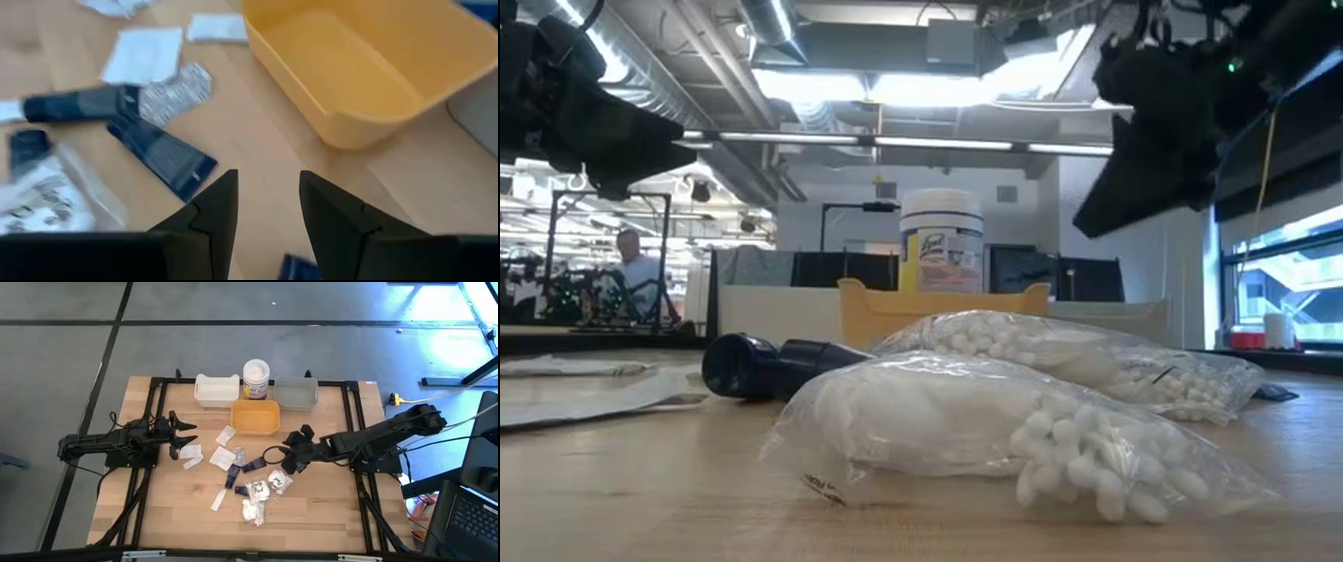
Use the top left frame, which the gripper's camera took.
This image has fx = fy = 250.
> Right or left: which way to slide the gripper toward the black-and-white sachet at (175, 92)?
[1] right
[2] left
[2]
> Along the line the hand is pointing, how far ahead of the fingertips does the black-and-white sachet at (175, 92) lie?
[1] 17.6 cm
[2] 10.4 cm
[1]
